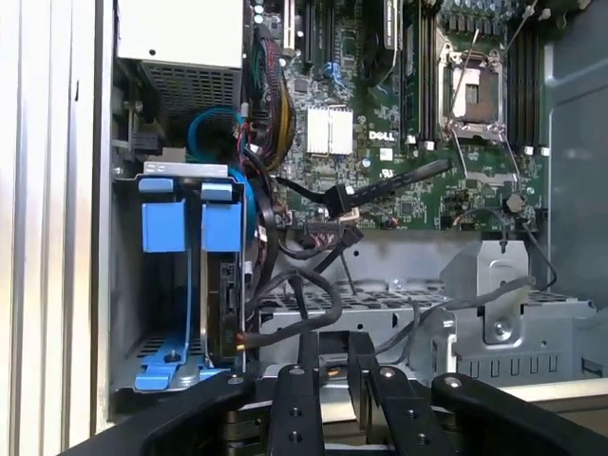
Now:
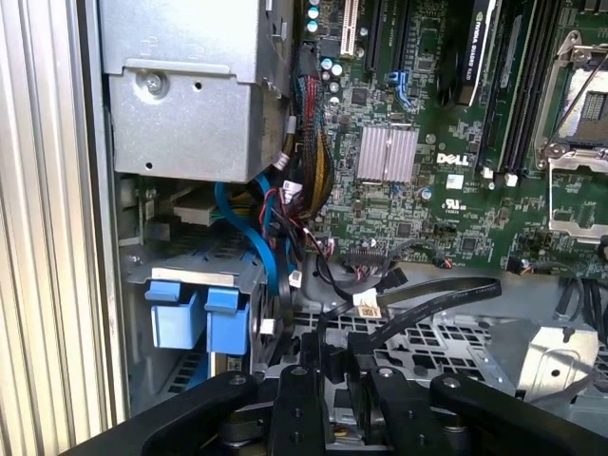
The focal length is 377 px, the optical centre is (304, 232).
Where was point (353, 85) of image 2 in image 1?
[295, 77]
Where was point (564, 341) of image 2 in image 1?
[502, 252]
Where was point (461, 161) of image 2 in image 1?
[388, 137]
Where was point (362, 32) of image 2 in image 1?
[299, 34]
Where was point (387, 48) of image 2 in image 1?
[318, 50]
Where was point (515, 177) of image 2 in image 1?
[432, 142]
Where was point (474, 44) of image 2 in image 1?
[389, 21]
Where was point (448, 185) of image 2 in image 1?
[382, 157]
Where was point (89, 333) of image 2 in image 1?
[9, 362]
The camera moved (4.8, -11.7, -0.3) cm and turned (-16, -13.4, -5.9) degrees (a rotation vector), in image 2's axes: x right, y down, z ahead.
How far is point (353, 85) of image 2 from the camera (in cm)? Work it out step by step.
In image 1: (295, 77)
Lens distortion: small
With the camera's turn undone = (295, 77) rotated by (16, 13.4, 5.9) degrees = (417, -69)
Parallax in y = -69 - 85 = -154 px
Pixels from centre = -69 - 232 = -301 px
Depth = (focal length × move down - pixels from centre × move ahead) / parallax = (377 × (-11.7) - (-301) × (-0.3)) / (-154) = (-4410.9 - 90.3) / (-154) = -4501.2 / (-154) = 29.2 cm
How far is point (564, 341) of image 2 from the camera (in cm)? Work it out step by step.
In image 1: (502, 252)
Lens distortion: small
With the camera's turn undone = (502, 252) rotated by (16, 13.4, 5.9) degrees = (641, 169)
Parallax in y = 169 - 341 = -172 px
Pixels from centre = 169 - 232 = -63 px
Depth = (focal length × move down - pixels from centre × move ahead) / parallax = (377 × (-11.7) - (-63) × (-0.3)) / (-172) = (-4410.9 - 18.9) / (-172) = -4429.8 / (-172) = 25.8 cm
